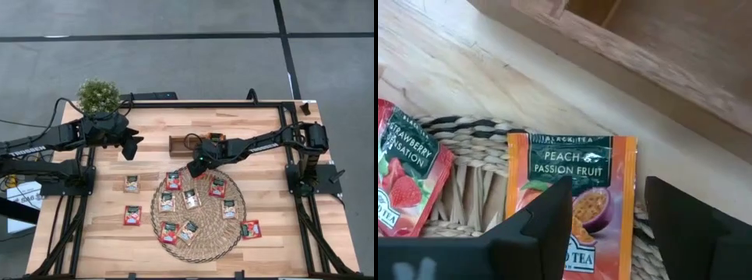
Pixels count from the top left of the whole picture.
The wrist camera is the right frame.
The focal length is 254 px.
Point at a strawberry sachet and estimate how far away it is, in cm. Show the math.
Pixel: (401, 175)
Edges: (378, 231), (417, 125)
Apparent size = √((417 - 378)² + (231 - 125)²) = 113 px
Physical size ≈ 6.8 cm
Depth = focal length × physical size / apparent size = 254 × 6.8 / 113 = 15.3 cm
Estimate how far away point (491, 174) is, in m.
0.142
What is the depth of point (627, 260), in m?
0.118
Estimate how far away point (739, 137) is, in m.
0.109
